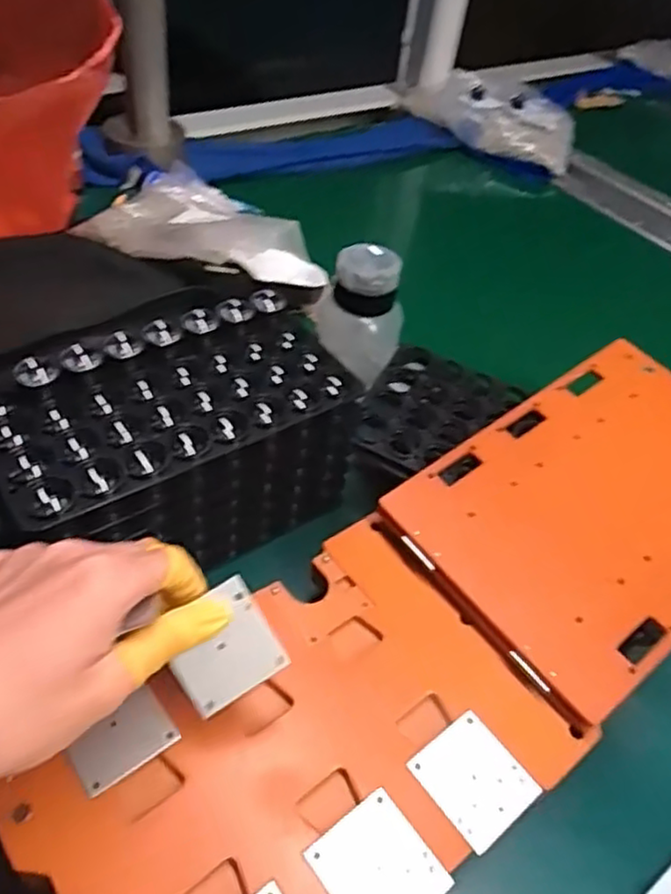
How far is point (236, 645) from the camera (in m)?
0.301
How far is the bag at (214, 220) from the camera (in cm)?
64.4
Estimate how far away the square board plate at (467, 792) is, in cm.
31.7
